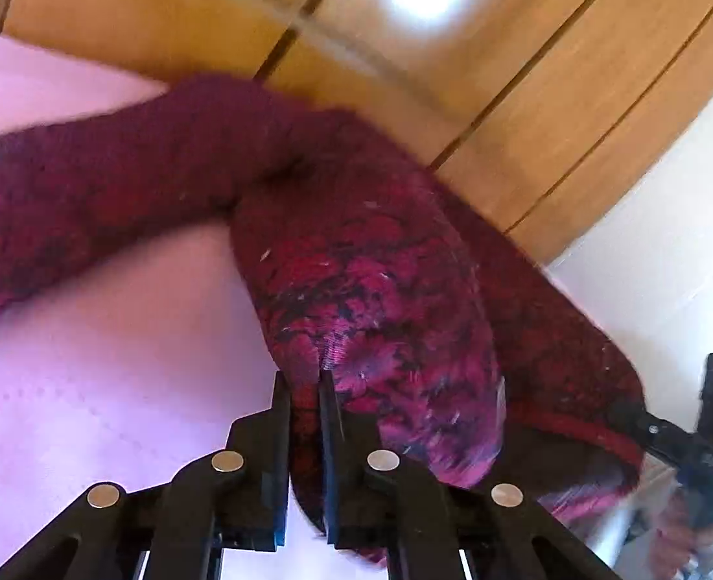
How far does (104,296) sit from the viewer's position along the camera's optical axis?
0.19 meters

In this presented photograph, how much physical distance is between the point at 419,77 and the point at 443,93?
5.9cm

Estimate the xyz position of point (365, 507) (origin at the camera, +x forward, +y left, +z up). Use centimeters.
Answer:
(6.9, -0.3, -4.2)

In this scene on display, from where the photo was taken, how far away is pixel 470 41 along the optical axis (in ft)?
1.74

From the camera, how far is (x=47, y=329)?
0.516 ft

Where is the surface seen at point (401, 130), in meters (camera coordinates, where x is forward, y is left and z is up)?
(0.646, -0.083, 0.272)

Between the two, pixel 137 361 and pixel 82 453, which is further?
pixel 137 361

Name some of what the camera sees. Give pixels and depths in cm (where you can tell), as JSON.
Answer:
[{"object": "pink sheet", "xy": [45, 435], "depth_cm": 12.8}, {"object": "dark red knitted sweater", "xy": [356, 268]}]

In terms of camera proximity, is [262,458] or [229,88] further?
[229,88]

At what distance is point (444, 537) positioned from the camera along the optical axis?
5.6 cm

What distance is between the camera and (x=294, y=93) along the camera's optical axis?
0.53 m

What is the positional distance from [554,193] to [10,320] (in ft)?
3.58

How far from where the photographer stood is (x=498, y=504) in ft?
0.21

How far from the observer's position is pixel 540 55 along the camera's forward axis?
0.58m

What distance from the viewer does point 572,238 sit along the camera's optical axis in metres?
1.17

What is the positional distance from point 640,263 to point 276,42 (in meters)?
1.18

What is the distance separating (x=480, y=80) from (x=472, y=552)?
70.0 centimetres

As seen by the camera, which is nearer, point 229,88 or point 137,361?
point 137,361
